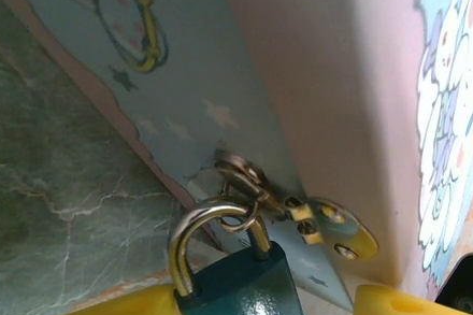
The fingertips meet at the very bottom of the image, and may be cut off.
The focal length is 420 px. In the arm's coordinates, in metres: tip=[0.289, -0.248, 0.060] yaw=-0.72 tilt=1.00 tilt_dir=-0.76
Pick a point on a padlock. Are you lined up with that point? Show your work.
Padlock: at (247, 314)
Where the gripper would land if lowered straight down: (267, 305)
Gap right in the image ~ -0.006 m
Gap up in the image ~ 0.003 m
Image right, in the arm's axes = (cos(yaw), sin(yaw)) = (cos(-0.72), sin(-0.72)) = (0.752, -0.659)
Image up, in the arm's axes = (-sin(yaw), cos(yaw)) = (0.659, 0.752)
Move = gap right * image right + gap up * image up = -0.006 * (0.752, -0.659) + 0.003 * (0.659, 0.752) = (-0.003, 0.006) m
Target = tip + move = (0.289, -0.248) + (-0.003, 0.006) = (0.286, -0.242) m
Distance to move = sqrt((-0.003)**2 + 0.006**2) = 0.007 m
Lined up (within 0.02 m)? 0.007 < 0.02, so yes
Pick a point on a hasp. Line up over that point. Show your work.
Hasp: at (327, 225)
Where the gripper would land if lowered straight down: (267, 305)
Gap right in the image ~ 0.007 m
Gap up in the image ~ 0.021 m
Image right, in the arm's axes = (cos(yaw), sin(yaw)) = (cos(-0.72), sin(-0.72)) = (0.752, -0.659)
Image up, in the arm's axes = (-sin(yaw), cos(yaw)) = (0.659, 0.752)
Move = gap right * image right + gap up * image up = 0.007 * (0.752, -0.659) + 0.021 * (0.659, 0.752) = (0.019, 0.011) m
Target = tip + move = (0.289, -0.248) + (0.019, 0.011) = (0.308, -0.237) m
Distance to move = sqrt(0.019**2 + 0.011**2) = 0.022 m
Lined up to begin with (within 0.02 m)? 0.022 >= 0.02, so no
